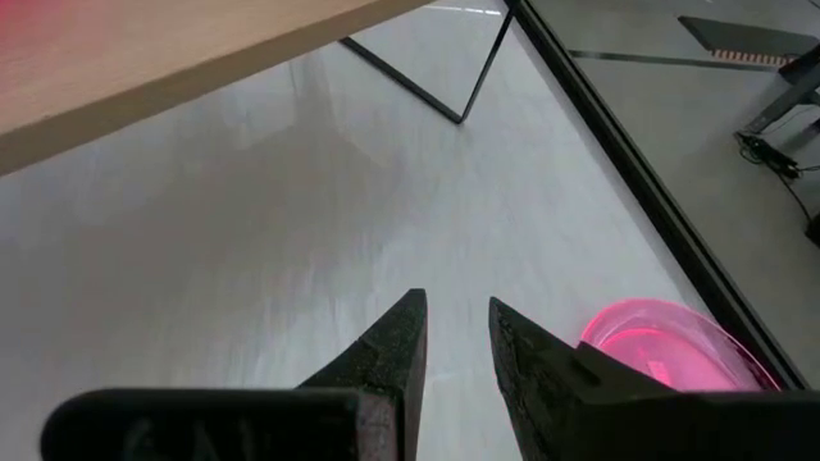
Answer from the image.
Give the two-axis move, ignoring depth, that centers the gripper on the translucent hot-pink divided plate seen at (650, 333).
Right: 15.1 centimeters / down: 10.7 centimeters
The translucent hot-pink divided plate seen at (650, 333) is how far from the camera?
Approx. 28.0 centimeters
